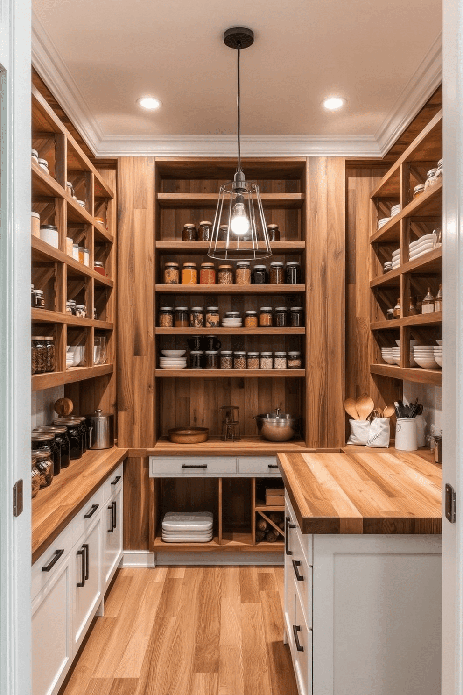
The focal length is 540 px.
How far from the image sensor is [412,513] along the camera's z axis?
173 cm

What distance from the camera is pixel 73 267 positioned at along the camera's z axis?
2.62 meters

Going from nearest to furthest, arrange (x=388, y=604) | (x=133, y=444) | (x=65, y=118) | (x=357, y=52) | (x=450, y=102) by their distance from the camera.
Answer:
(x=450, y=102) < (x=388, y=604) < (x=357, y=52) < (x=65, y=118) < (x=133, y=444)

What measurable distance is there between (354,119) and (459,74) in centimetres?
230

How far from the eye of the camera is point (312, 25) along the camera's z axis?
7.38ft

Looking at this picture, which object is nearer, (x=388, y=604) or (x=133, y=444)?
(x=388, y=604)

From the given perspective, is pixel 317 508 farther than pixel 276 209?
No

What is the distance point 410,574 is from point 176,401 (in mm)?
2327

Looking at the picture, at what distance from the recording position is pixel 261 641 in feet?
8.39

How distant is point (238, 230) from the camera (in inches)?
85.7

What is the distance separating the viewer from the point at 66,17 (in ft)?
7.20

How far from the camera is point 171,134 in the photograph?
3.40 metres

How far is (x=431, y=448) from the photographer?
2939mm

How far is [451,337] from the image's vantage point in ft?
3.62

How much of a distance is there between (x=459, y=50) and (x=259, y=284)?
247cm

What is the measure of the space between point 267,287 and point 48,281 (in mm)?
1436

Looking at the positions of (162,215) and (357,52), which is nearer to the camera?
(357,52)

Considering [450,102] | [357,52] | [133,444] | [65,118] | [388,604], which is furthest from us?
[133,444]

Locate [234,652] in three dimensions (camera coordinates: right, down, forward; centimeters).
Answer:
(1, 140, 246)

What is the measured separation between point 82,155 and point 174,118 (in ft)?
2.35

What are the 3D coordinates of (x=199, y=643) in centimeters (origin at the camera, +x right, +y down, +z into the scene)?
(-15, 140, 254)

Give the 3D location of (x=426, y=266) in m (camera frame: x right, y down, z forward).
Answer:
(0.93, -0.39, 2.57)

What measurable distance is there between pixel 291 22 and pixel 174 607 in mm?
2877
